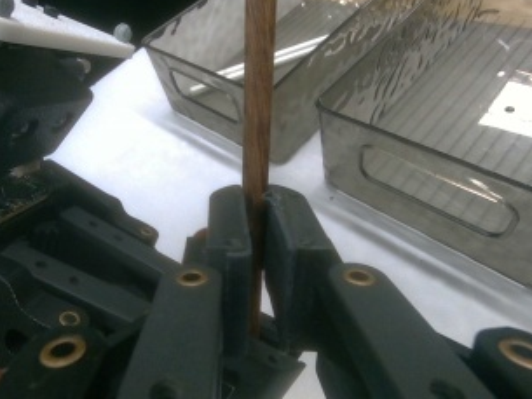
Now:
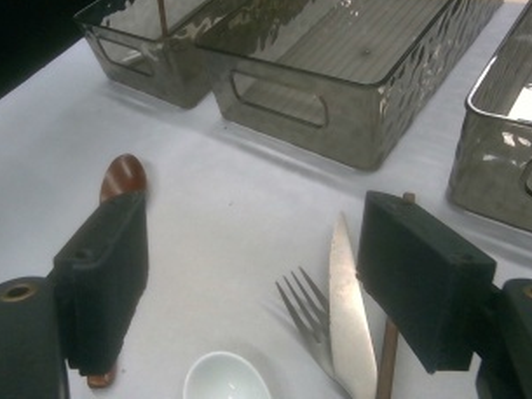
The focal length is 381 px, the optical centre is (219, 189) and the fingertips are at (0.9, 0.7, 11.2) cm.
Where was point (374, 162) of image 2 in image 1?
out of view
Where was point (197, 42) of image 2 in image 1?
[320, 102]
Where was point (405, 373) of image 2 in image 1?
out of view
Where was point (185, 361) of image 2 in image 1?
out of view
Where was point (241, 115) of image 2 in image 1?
[358, 189]
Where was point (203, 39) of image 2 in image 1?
[325, 99]
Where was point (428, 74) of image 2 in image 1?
out of view
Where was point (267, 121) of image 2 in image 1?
[398, 204]
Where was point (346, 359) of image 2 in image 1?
out of view
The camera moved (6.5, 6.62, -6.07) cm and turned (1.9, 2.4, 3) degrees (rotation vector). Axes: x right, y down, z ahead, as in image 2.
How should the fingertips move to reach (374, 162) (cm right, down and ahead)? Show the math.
In image 1: out of view, so can't triangulate
Depth ≈ 26.0 cm
Right of the camera = (x − centre x) × depth / focal length = (374 − 219) × 26.0 / 381 = 10.6 cm
Down from the camera = (y − centre y) × depth / focal length = (162 − 189) × 26.0 / 381 = -1.8 cm
Offset = (right, down, depth) − fingertips = (10.6, -1.8, 26.0) − (0.9, 0.7, 11.2) = (9.7, -2.5, 14.8) cm
If I closed now, would that point be between the fingertips? no
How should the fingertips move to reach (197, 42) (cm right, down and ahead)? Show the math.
In image 1: (320, 102)
Lens distortion: small
Without the rotation = (320, 102) rotated by (-1.9, -2.4, -3) degrees = (298, 111)
Parallax in x = 298 − 197 = 101 px
Pixels from centre = 298 − 219 = 79 px
Depth = (focal length × move right − pixels from centre × move ahead) / parallax = (381 × 6.5 − 79 × (-6.07)) / 101 = (2476.5 − (-479.53)) / 101 = 2956.03 / 101 = 29.3 cm
Right of the camera = (x − centre x) × depth / focal length = (197 − 219) × 29.3 / 381 = -1.7 cm
Down from the camera = (y − centre y) × depth / focal length = (42 − 189) × 29.3 / 381 = -11.3 cm
Offset = (right, down, depth) − fingertips = (-1.7, -11.3, 29.3) − (0.9, 0.7, 11.2) = (-2.6, -12.0, 18.1) cm
If I closed now, would that point be between the fingertips? no
